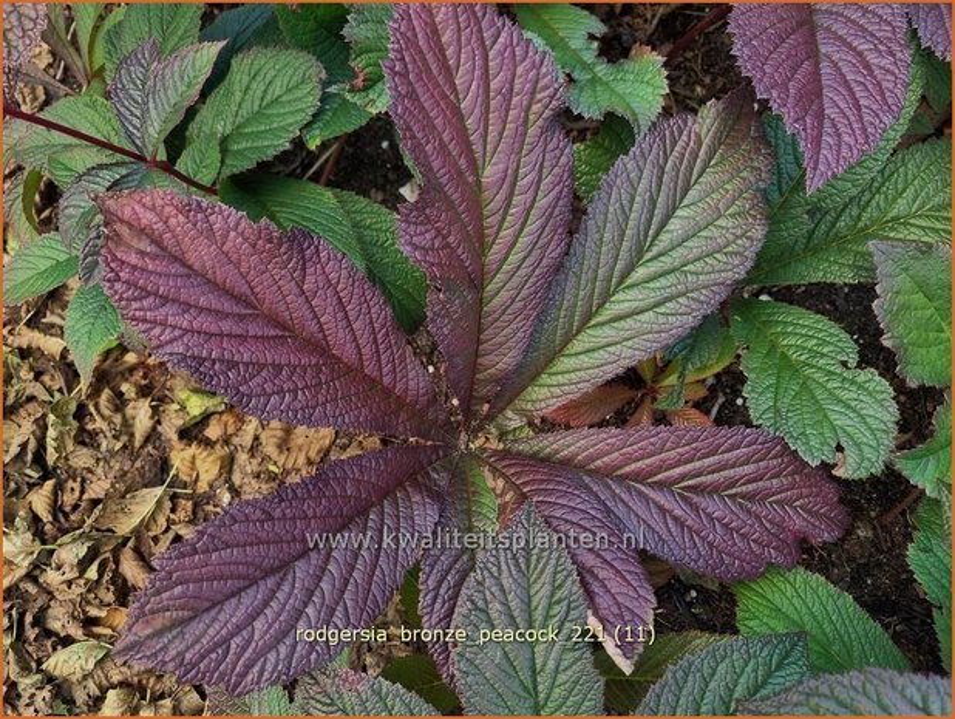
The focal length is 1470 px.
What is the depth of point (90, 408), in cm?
88.4
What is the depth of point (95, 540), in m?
0.856
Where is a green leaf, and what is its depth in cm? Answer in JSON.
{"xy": [340, 231], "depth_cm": 77.9}
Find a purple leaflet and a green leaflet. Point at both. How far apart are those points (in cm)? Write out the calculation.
Purple leaflet: at (671, 504), depth ≈ 68.0 cm
Green leaflet: at (526, 606), depth ≈ 62.3 cm
Difference across the image ≈ 7.8 cm
Depth difference = 68.0 - 62.3 = 5.7 cm
Total distance = sqrt(difference across the image^2 + depth difference^2) = sqrt(7.8^2 + 5.7^2) = 9.7 cm
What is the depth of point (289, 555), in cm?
63.9
